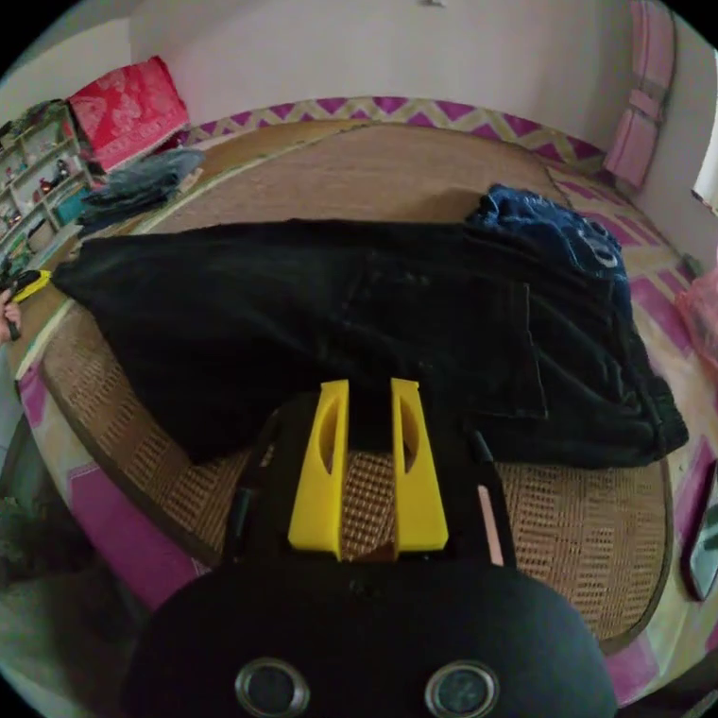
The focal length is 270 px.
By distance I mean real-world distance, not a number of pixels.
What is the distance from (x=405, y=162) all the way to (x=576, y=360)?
2.740 ft

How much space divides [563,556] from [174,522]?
35.9 centimetres

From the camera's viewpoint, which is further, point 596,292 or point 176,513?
point 596,292

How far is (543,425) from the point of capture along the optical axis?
191mm

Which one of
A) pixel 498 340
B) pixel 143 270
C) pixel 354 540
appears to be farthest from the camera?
pixel 143 270

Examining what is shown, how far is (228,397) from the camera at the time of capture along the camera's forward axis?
24.0cm

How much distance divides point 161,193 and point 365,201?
604 millimetres

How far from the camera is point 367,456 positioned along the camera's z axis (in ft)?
0.719

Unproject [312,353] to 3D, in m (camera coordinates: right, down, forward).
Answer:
(-0.043, -0.005, 0.246)

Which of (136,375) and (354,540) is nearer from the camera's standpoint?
(354,540)

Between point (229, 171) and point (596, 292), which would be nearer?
point (596, 292)

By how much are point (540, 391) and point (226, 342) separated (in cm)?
31.4

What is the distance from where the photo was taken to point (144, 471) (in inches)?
8.44

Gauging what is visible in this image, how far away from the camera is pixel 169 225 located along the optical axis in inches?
21.43

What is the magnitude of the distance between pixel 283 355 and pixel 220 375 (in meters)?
0.072

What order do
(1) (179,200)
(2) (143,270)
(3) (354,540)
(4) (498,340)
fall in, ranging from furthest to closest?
(1) (179,200), (2) (143,270), (4) (498,340), (3) (354,540)

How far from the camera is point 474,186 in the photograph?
0.617 meters

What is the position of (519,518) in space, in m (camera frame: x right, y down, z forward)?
(0.137, 0.134, 0.179)

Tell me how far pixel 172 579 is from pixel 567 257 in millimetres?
654

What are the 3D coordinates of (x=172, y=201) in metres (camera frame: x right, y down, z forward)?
(-0.571, -0.491, 0.631)

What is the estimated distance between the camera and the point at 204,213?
55.5cm

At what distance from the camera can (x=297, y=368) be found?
0.243m

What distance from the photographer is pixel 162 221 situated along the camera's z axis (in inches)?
23.55
